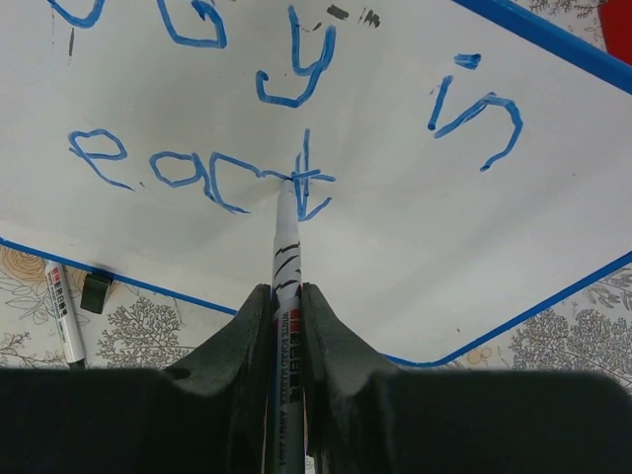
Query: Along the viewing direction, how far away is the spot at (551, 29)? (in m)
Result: 0.128 m
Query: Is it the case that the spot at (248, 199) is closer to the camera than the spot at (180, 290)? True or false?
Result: True
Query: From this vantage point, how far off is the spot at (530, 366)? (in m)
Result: 0.349 m
